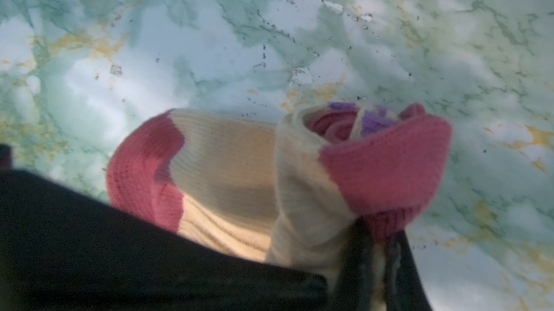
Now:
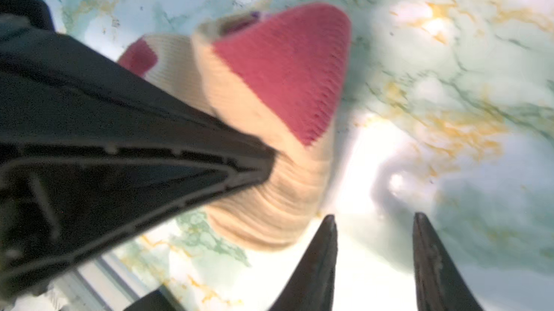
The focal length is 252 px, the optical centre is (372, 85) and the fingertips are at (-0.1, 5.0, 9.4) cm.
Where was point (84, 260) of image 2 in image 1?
out of view
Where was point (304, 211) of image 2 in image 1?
out of view
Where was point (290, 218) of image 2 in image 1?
out of view
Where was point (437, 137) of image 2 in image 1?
[530, 268]
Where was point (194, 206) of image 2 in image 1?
out of view
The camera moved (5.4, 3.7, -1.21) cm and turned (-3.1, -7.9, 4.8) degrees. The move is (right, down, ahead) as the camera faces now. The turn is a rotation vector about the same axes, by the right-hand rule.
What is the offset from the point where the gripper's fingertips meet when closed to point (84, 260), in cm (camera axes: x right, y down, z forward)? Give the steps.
Same point in image 1: out of view, so can't triangulate
Depth by eye ≈ 8.2 cm
Right of the camera ≈ -9.4 cm
Down from the camera ≈ 5.4 cm
From the fingertips = (right, down, depth) − fingertips = (-9.4, 5.4, 8.2) − (-0.1, 5.0, 9.4) = (-9.3, 0.4, -1.2) cm
If I closed now, would that point be between the fingertips? no
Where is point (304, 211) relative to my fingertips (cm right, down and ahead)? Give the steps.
Same point in image 1: out of view, so can't triangulate
Depth by eye ≈ 10.6 cm
Right of the camera ≈ -2.9 cm
Down from the camera ≈ 5.0 cm
From the fingertips = (right, down, depth) − fingertips = (-2.9, 5.0, 10.6) − (-0.1, 5.0, 9.4) = (-2.8, 0.0, 1.2) cm
If I closed now, would that point be between the fingertips? maybe
